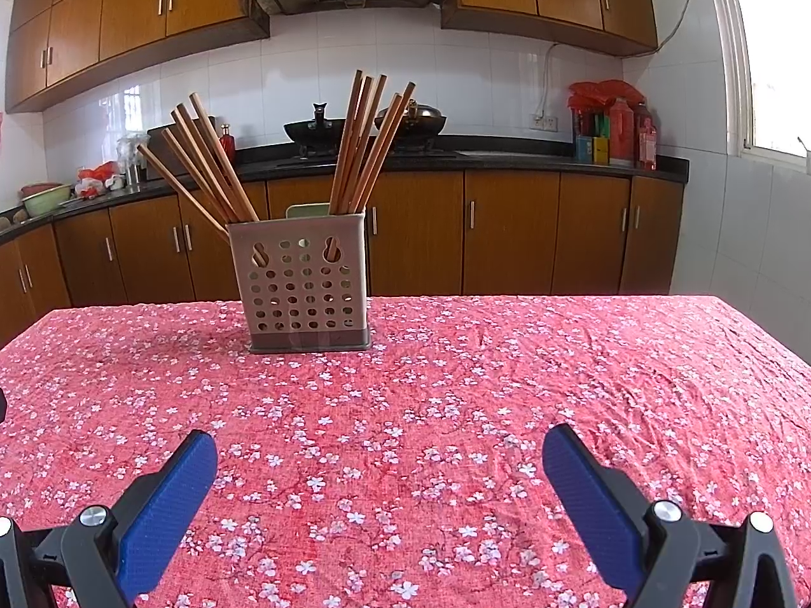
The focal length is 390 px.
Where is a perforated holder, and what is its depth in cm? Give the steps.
Pixel: (302, 279)
Edges: (238, 287), (365, 280)
Span in the image = sqrt((365 - 238)**2 + (287 - 280)**2) = 127 px
Physical span ~ 13.0 cm
Depth = focal length * physical span / span in the image = 390 * 13.0 / 127 = 39.9 cm
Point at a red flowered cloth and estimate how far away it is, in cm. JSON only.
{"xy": [383, 563], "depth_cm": 19.3}
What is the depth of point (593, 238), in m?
1.559
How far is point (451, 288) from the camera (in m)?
1.642
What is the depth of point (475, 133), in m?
1.887
